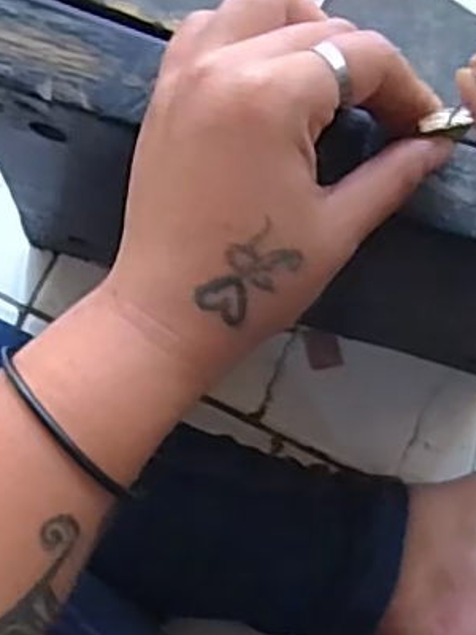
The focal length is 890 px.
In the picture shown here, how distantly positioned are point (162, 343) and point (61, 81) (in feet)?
0.34

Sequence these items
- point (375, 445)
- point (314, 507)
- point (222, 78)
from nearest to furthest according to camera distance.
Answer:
point (222, 78), point (314, 507), point (375, 445)

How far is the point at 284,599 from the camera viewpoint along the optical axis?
0.44 meters

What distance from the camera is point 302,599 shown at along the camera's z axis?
44.2 centimetres

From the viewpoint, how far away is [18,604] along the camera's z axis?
0.25 meters

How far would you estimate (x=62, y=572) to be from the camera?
0.26m

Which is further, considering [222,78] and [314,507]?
[314,507]

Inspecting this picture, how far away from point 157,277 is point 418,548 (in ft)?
0.80

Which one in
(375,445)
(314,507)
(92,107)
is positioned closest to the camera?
(92,107)

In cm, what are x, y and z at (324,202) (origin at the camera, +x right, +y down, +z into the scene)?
(2.6, -3.4, 27.2)

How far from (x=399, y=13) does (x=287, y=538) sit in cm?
24.8

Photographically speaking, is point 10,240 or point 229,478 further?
point 10,240

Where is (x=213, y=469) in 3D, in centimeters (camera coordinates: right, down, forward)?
(-1.2, 7.6, 43.8)

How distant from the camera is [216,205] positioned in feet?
0.84

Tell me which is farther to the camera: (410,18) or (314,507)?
(314,507)

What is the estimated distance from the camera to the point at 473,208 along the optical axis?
12.32 inches

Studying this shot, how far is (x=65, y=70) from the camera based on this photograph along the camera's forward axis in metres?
0.31

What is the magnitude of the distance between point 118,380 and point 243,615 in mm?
238

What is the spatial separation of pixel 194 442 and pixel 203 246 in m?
0.19

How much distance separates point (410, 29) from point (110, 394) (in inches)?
6.70

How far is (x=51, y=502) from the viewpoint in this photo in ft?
0.82

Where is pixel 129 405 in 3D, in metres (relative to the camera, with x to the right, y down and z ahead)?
(-0.032, 0.026, 0.260)

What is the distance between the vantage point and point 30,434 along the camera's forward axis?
0.25 m
